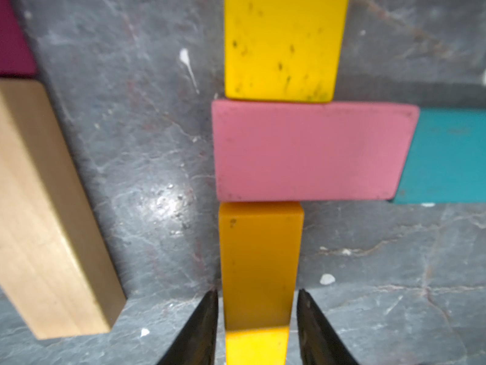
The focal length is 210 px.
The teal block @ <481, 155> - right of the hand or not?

Yes.

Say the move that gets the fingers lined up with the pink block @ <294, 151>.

Just 0.9 centimetres right and 6.8 centimetres up.

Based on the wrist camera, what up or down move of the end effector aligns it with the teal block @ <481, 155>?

Shift 6.5 centimetres up to line up.

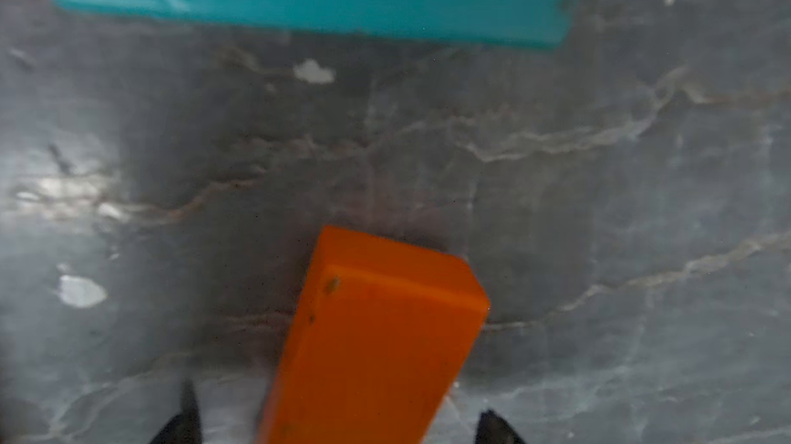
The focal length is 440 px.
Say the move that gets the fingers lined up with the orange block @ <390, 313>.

Just 0.7 centimetres right and 3.8 centimetres up.

